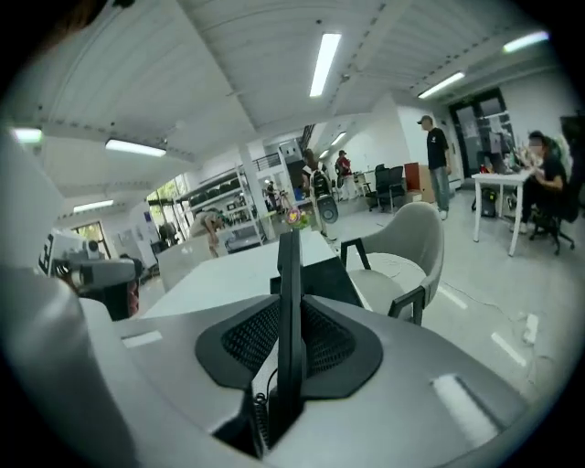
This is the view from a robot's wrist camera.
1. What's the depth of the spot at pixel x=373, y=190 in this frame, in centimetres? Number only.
369.6
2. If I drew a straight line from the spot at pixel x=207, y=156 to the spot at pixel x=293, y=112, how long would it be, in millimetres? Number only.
2600
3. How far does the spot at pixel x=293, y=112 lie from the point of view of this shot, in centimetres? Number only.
287.8
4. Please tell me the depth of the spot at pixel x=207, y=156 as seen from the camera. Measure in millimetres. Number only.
3296
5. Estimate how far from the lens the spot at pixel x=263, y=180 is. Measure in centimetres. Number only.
878.0
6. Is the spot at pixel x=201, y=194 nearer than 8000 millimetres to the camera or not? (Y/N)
Y
